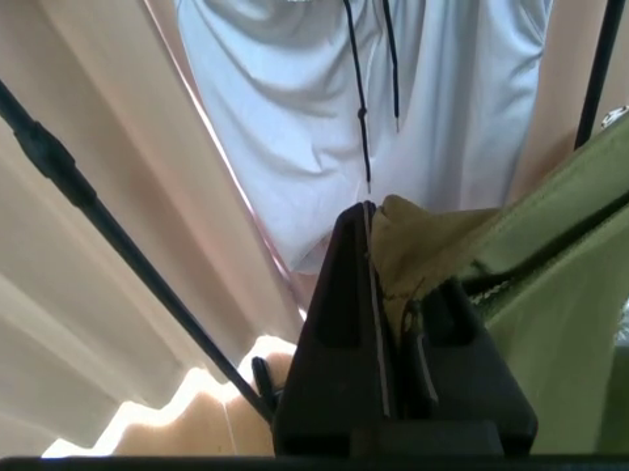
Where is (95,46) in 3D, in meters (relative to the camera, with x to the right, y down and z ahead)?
(-0.286, -0.249, 0.583)

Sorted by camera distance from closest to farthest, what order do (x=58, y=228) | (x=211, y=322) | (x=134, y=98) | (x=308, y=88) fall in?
1. (x=308, y=88)
2. (x=134, y=98)
3. (x=58, y=228)
4. (x=211, y=322)

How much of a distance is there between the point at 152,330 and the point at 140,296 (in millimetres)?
125

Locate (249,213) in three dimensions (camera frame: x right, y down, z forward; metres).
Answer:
(-0.114, -0.039, 0.772)

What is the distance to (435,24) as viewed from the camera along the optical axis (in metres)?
0.352

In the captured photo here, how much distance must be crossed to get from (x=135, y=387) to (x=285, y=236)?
602 millimetres

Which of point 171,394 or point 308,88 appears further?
point 171,394

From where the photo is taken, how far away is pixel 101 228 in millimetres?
524

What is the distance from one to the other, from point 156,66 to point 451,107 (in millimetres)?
398

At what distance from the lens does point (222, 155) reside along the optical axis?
68.1 centimetres

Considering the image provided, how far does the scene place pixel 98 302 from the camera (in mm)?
865

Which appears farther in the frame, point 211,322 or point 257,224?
point 211,322

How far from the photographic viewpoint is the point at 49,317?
2.644 feet

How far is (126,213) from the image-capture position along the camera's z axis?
74.1 centimetres

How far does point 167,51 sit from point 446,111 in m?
0.375

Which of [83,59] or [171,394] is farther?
[171,394]

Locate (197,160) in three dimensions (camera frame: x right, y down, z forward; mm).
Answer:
(-185, -120, 698)

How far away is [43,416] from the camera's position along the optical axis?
3.276 feet

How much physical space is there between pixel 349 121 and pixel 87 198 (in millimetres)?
310

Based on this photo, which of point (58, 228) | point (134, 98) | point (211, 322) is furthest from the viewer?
point (211, 322)

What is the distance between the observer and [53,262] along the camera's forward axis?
0.769 m

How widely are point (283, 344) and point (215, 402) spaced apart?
8.84 inches

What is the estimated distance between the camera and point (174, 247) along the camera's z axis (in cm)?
83.7
